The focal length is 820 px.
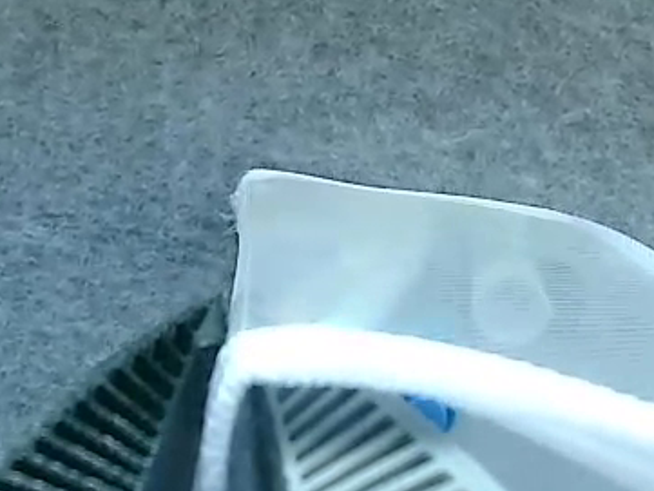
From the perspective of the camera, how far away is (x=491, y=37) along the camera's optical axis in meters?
0.323

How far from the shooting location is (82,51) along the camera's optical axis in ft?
1.006

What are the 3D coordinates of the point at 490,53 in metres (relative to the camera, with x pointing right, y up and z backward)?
(0.063, 0.074, -0.321)

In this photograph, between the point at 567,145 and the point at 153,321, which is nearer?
the point at 153,321

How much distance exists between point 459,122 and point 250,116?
0.078 metres

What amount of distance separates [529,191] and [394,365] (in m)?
0.216

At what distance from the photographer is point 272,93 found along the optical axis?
308 mm

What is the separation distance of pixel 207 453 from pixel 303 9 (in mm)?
239

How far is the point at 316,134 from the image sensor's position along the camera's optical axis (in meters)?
0.305

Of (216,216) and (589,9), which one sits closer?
(216,216)

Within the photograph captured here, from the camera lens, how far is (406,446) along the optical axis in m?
0.100

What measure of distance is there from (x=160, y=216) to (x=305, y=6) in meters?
0.102

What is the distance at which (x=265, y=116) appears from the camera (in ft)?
1.003

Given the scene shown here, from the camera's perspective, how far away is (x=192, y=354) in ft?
0.398

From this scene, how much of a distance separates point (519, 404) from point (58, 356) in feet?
0.677

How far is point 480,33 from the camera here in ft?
1.058

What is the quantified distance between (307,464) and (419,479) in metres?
0.013

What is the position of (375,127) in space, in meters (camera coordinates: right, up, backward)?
(0.018, 0.044, -0.308)

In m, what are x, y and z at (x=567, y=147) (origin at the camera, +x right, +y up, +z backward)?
(0.089, 0.037, -0.313)

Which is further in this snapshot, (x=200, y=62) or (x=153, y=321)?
(x=200, y=62)

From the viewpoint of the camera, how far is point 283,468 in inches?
3.86
